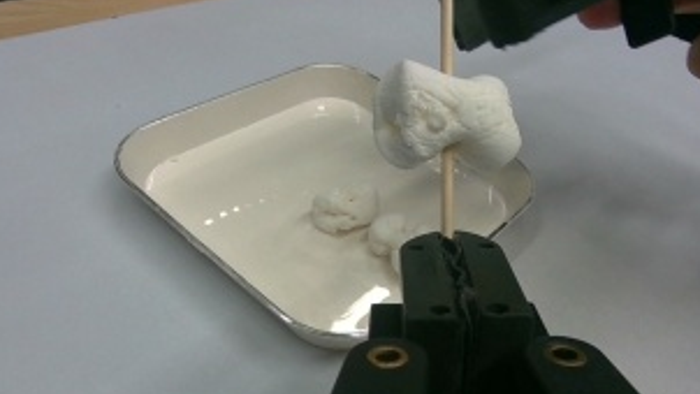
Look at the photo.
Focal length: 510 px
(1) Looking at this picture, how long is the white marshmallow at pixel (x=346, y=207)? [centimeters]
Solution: 3.0 cm
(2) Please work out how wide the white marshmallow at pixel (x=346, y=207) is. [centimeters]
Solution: 1.7 cm
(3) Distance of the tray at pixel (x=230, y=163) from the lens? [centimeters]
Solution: 24.6 cm
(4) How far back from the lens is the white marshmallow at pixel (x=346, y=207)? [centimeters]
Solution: 21.9 cm
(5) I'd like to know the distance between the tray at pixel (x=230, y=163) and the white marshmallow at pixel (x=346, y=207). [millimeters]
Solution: 70 mm
